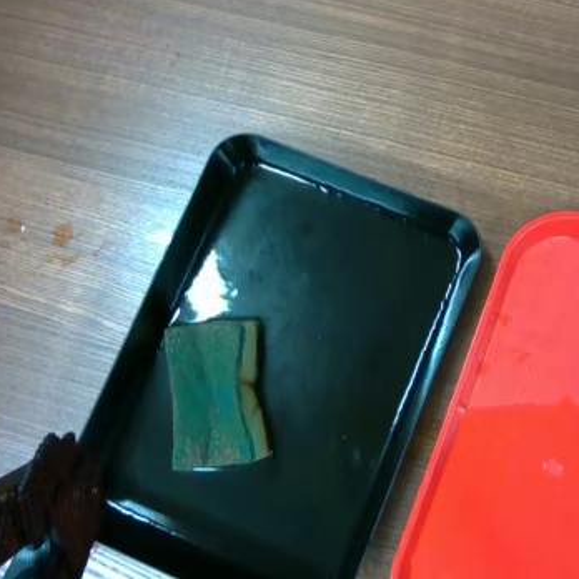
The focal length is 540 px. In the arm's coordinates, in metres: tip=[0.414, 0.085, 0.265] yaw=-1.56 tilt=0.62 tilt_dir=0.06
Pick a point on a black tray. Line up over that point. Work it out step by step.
Black tray: at (311, 252)
Going straight down, the gripper lands at: (378, 397)
Error right in the picture ≈ -0.047 m
Error up in the picture ≈ 0.100 m
Picture right, in the arm's axes = (cos(yaw), sin(yaw)) = (cos(-1.56), sin(-1.56)) = (0.011, -1.000)
Picture up, in the arm's axes = (-sin(yaw), cos(yaw)) = (1.000, 0.011)
Move = error right * picture right + error up * picture up = -0.047 * (0.011, -1.000) + 0.100 * (1.000, 0.011) = (0.099, 0.048) m
New position = tip + move = (0.414, 0.085) + (0.099, 0.048) = (0.513, 0.133) m
Distance to move = sqrt(0.099^2 + 0.048^2) = 0.110 m
Lined up to begin with (within 0.02 m)? 0.110 >= 0.02, so no
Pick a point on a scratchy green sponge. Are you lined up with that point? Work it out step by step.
Scratchy green sponge: at (212, 346)
Going straight down, the gripper lands at: (378, 397)
Error right in the picture ≈ -0.112 m
Error up in the picture ≈ 0.032 m
Picture right, in the arm's axes = (cos(yaw), sin(yaw)) = (cos(-1.56), sin(-1.56)) = (0.011, -1.000)
Picture up, in the arm's axes = (-sin(yaw), cos(yaw)) = (1.000, 0.011)
Move = error right * picture right + error up * picture up = -0.112 * (0.011, -1.000) + 0.032 * (1.000, 0.011) = (0.031, 0.112) m
New position = tip + move = (0.414, 0.085) + (0.031, 0.112) = (0.445, 0.197) m
Distance to move = sqrt(0.031^2 + 0.112^2) = 0.116 m
Lined up (within 0.02 m)? 0.116 >= 0.02, so no
